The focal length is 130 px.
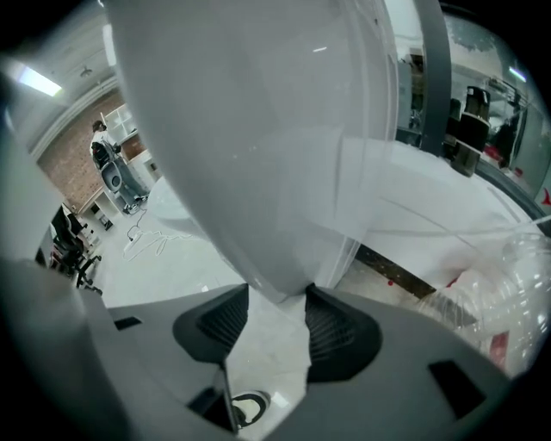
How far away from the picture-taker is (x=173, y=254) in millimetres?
681

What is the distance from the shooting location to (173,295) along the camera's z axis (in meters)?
0.486

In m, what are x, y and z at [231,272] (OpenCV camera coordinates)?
(-0.210, 0.225, 0.545)

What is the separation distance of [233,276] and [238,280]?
0.032 m

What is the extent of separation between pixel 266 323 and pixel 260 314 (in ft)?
0.116

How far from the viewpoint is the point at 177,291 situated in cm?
49.9

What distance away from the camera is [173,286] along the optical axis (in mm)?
521

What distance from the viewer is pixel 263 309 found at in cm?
38.9

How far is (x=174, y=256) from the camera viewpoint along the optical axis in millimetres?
669

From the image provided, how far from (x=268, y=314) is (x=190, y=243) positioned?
64.8 cm

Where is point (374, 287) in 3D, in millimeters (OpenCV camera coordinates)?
(376, 251, 404)

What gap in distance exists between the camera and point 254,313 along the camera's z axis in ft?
1.271

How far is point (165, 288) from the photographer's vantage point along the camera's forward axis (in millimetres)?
512

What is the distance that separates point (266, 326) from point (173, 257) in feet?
2.291

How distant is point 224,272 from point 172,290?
0.311 m

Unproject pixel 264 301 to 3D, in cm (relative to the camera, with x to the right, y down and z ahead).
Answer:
(-4.5, 27.3, 40.6)

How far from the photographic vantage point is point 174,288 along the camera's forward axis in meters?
0.510
